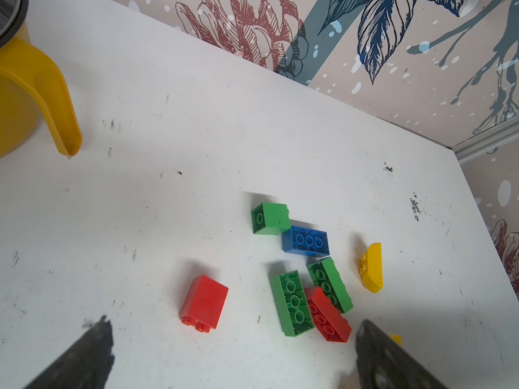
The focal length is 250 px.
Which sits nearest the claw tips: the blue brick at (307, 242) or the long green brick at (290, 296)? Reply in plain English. The long green brick is closer.
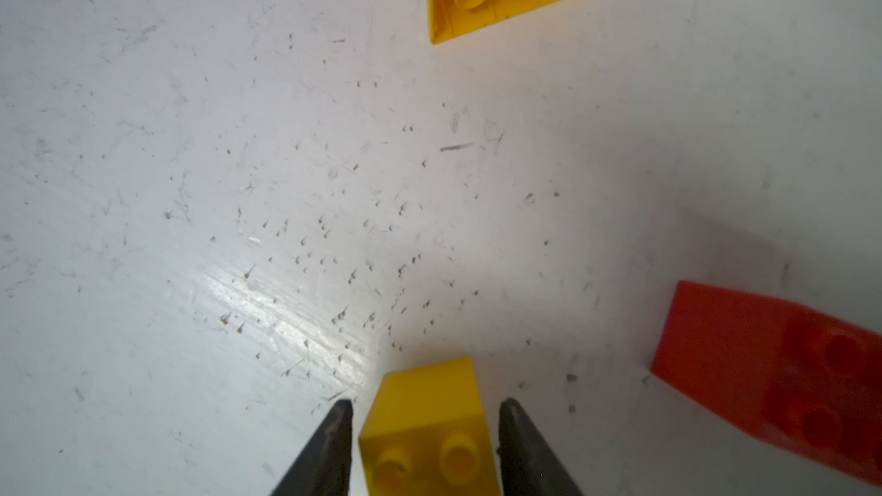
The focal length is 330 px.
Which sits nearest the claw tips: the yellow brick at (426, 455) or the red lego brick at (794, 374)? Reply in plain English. The yellow brick is closer.
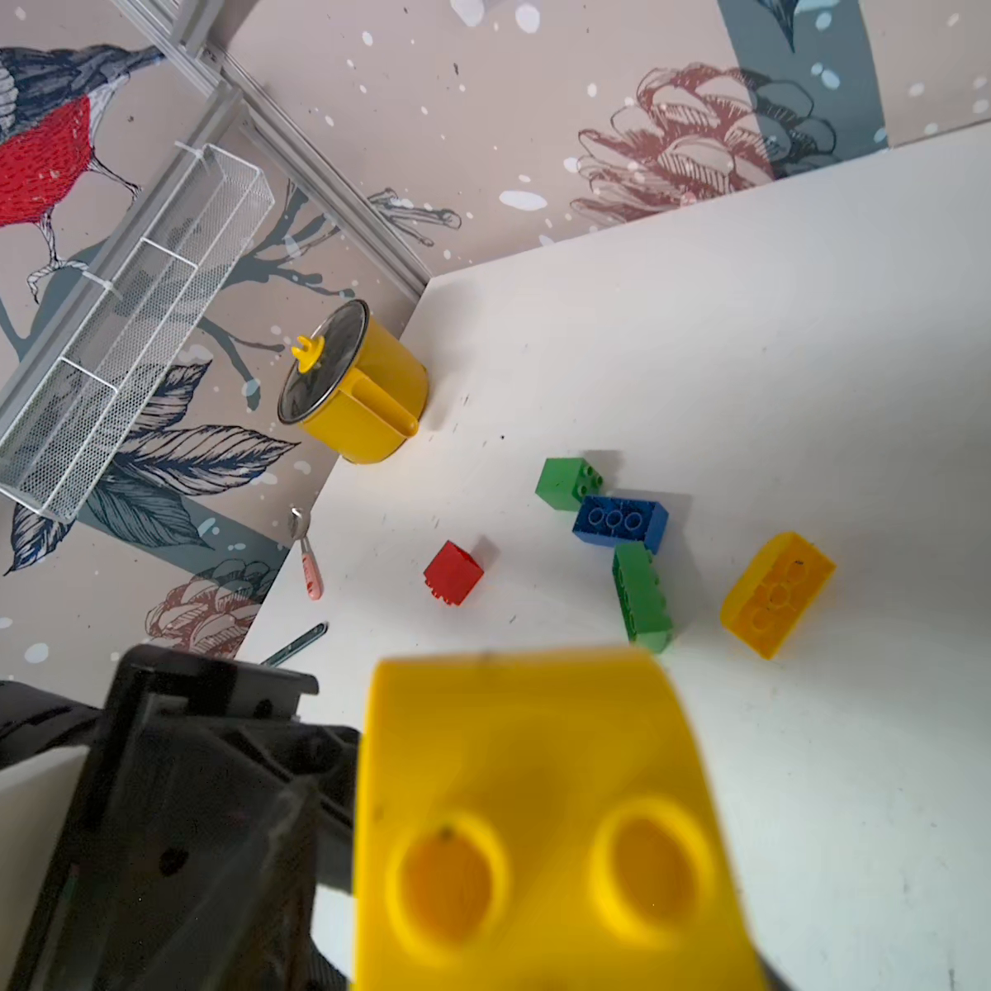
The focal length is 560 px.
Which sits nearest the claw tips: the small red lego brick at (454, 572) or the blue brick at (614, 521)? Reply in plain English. The blue brick is closer.
